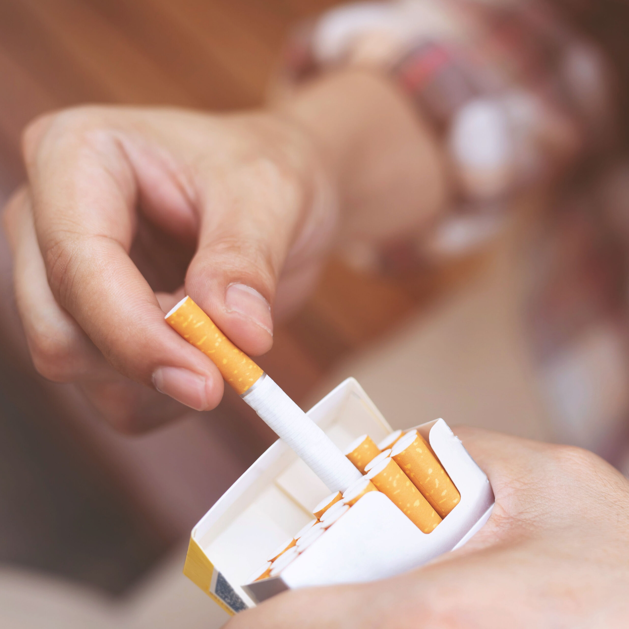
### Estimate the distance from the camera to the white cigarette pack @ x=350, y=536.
7.6 in.

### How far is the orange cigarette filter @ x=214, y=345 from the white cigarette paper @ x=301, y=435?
1.2 in.

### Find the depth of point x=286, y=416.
8.0 in.

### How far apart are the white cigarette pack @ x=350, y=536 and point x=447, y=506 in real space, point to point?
1.1 in.

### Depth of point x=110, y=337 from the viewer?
8.2 in.

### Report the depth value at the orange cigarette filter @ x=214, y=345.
8.0 in.

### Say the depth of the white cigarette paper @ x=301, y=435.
8.0 in.

